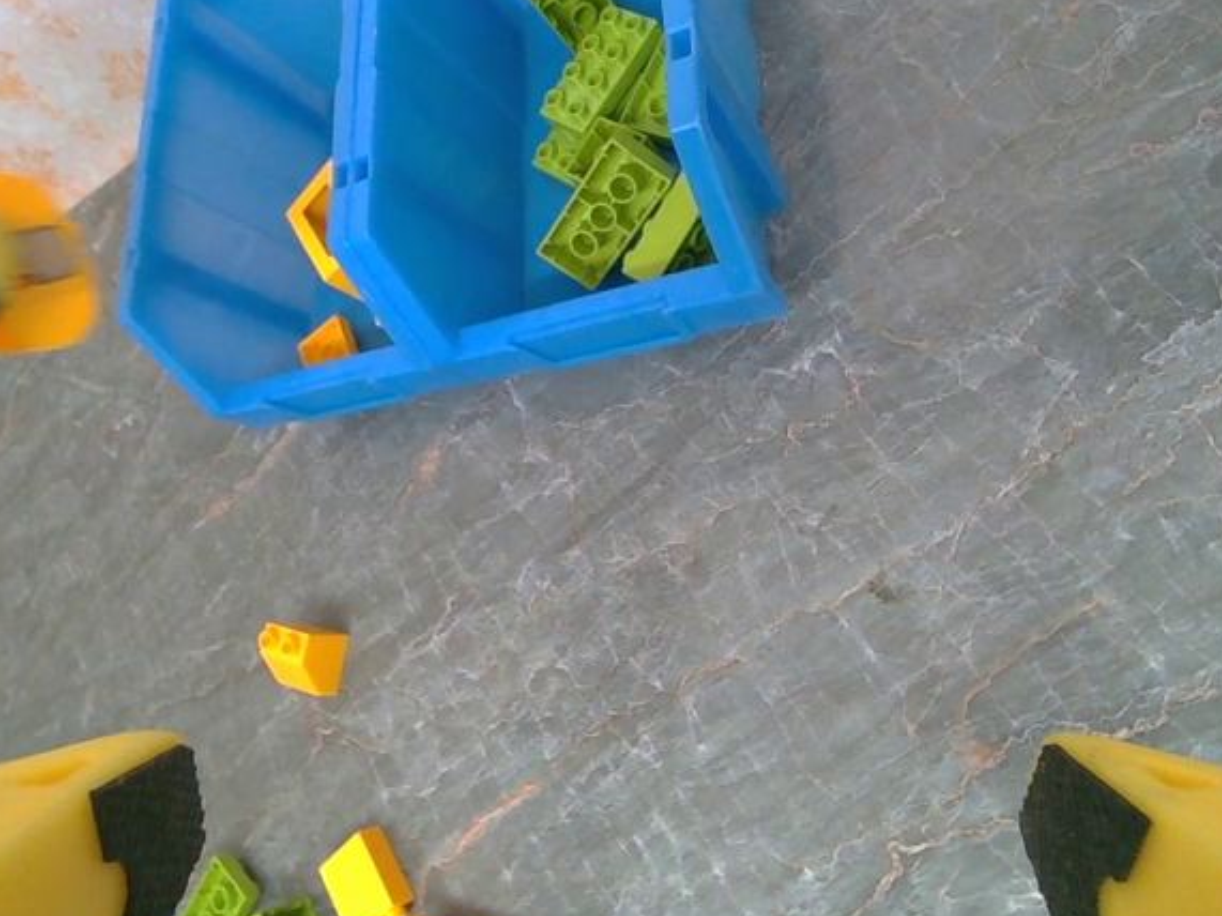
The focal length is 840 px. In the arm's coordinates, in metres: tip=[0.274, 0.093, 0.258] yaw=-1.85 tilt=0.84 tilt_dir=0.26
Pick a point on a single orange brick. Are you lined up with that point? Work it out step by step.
Single orange brick: pixel (304, 655)
Going straight down, the gripper lands at: (947, 691)
Error right in the image ≈ -0.294 m
Error up in the image ≈ 0.013 m
Image right, in the arm's axes = (cos(yaw), sin(yaw)) = (cos(-1.85), sin(-1.85)) = (-0.276, -0.961)
Image up, in the arm's axes = (-sin(yaw), cos(yaw)) = (0.961, -0.276)
Move = error right · image right + error up · image up = -0.294 · (-0.276, -0.961) + 0.013 · (0.961, -0.276) = (0.094, 0.279) m
New position = tip + move = (0.274, 0.093) + (0.094, 0.279) = (0.368, 0.372) m
Distance to move = √(0.094² + 0.279²) = 0.294 m
Lined up (within 0.02 m)? 0.294 ≥ 0.02, so no
